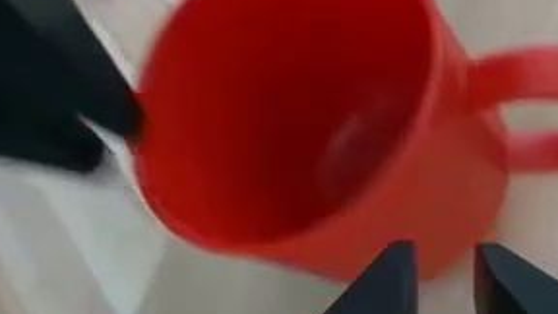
[request] Point (502, 313) or the red cup @ (307, 105), which one's closer?
[reply] Point (502, 313) is the nearer one.
[request] Say whether point (252, 22) sits closer to the lens than point (487, 264) does. Reply YES or NO.
[reply] NO
[request] Along the viewing direction, how far away is point (314, 252)?
[reply] It's 0.146 m away.
[request] If I'm looking through this camera, how far away is point (159, 80)?
[reply] About 0.177 m from the camera.
[request] Compute the depth of point (107, 274) in camera coordinates.
[reply] 0.358 m from the camera.
[request] Can you tell how far point (148, 295) is from the camera?
[reply] I'd estimate 0.275 m.
[request] What is the distance between point (107, 274) and point (159, 80), measured point to point?
[reply] roughly 0.207 m
